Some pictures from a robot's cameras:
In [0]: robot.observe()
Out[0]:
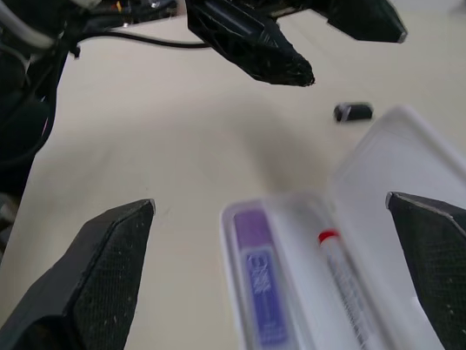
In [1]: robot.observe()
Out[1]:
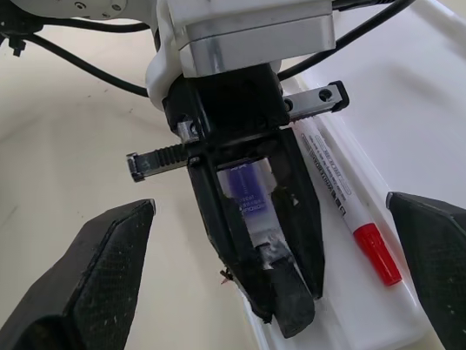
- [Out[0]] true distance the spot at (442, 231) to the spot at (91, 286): 7 cm
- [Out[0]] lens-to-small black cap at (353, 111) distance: 35 cm
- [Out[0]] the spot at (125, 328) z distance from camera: 8 cm
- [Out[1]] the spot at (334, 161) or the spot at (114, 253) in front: the spot at (114, 253)
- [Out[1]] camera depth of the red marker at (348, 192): 19 cm
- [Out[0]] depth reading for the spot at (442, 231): 8 cm
